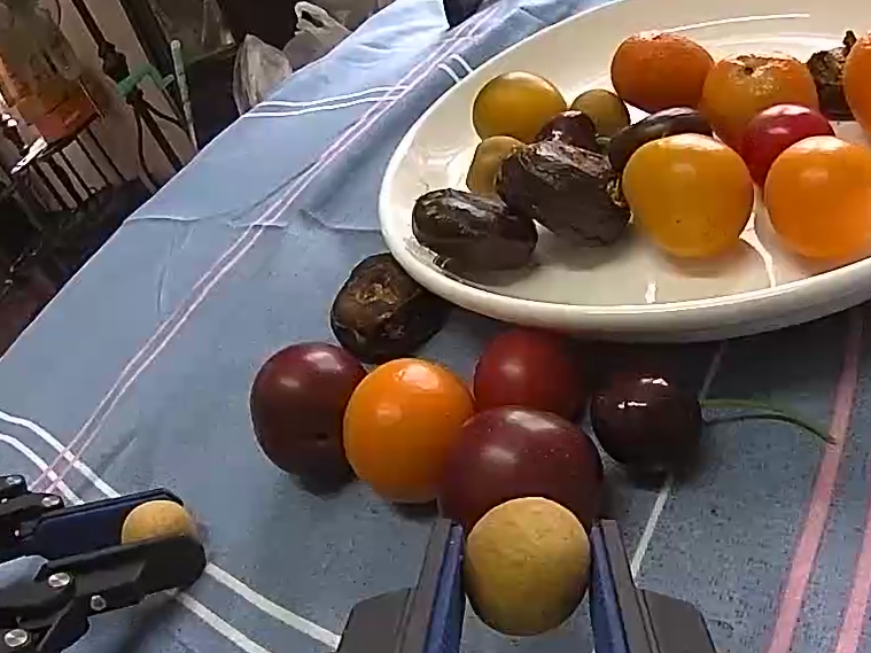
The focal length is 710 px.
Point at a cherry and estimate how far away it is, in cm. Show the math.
Position in the image: (644, 417)
Opposite edges: (608, 382), (690, 464)
Apparent size = sqrt((690 - 608)^2 + (464 - 382)^2) = 116 px
Actual size: about 2.8 cm
Depth = focal length * actual size / apparent size = 710 * 2.8 / 116 = 17.1 cm
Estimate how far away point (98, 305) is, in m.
0.389
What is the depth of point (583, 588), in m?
0.115
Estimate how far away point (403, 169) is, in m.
0.280
